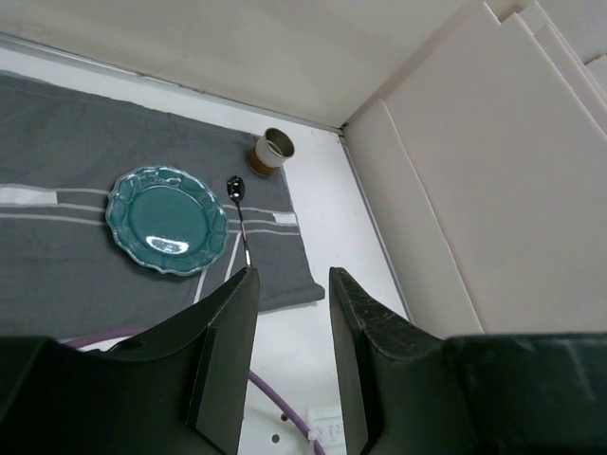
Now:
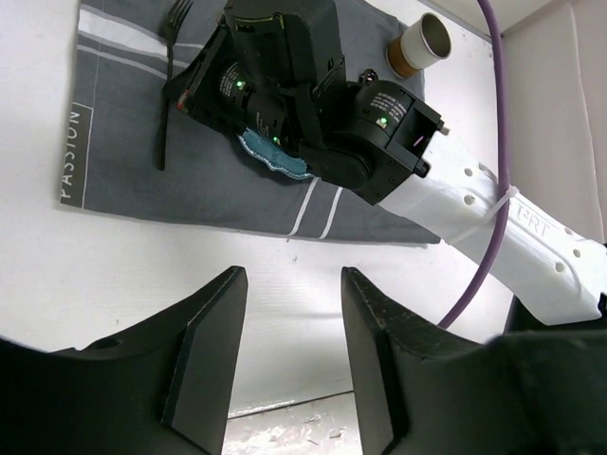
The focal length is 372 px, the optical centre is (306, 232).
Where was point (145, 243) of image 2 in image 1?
hidden
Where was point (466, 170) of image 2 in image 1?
moved
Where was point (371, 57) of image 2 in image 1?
[234, 166]
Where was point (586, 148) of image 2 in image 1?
[423, 197]
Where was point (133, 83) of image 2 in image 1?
[29, 232]
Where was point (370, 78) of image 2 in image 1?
[236, 183]
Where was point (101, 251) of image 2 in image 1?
hidden
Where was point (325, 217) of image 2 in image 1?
hidden
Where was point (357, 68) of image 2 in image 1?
[224, 178]
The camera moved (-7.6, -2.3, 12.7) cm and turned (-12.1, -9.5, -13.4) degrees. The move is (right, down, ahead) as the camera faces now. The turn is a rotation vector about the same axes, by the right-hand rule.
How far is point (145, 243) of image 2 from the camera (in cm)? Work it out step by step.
In image 1: hidden, so can't triangulate
Depth by eye: about 39.2 cm
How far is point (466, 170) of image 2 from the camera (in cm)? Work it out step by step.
In image 1: it moved, so can't triangulate
Depth by eye: about 27.4 cm
